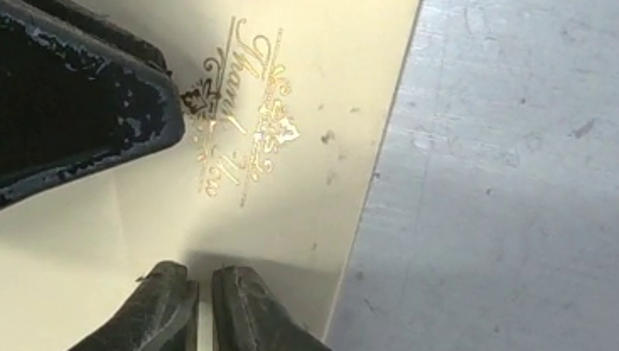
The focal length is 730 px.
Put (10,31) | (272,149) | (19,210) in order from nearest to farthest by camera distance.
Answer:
(10,31) < (272,149) < (19,210)

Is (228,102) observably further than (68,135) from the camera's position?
Yes

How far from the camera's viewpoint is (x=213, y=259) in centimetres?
15.2

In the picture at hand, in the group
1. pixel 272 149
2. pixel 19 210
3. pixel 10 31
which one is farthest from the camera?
pixel 19 210

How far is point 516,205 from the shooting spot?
5.14 inches

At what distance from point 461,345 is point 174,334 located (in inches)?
2.36

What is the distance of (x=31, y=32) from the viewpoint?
0.362ft

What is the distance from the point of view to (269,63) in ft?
0.45

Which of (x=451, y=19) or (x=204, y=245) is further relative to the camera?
(x=204, y=245)

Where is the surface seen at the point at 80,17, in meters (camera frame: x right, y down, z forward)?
(-0.042, -0.029, 0.130)

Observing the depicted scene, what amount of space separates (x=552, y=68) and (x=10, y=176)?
91 mm

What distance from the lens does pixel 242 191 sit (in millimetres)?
146

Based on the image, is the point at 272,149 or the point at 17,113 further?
the point at 272,149

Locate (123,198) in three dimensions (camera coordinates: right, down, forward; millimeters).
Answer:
(-40, 5, 155)

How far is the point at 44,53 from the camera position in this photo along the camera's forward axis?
11.3 centimetres

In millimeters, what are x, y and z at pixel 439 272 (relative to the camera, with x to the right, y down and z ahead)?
(23, 18, 137)

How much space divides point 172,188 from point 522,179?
0.07 metres

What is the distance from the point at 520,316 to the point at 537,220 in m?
0.02

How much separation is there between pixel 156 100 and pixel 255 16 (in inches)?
1.02

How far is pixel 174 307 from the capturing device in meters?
0.12

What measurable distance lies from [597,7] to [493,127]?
0.079 ft

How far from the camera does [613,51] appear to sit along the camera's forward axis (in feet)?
0.40

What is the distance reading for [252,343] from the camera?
9.8 centimetres
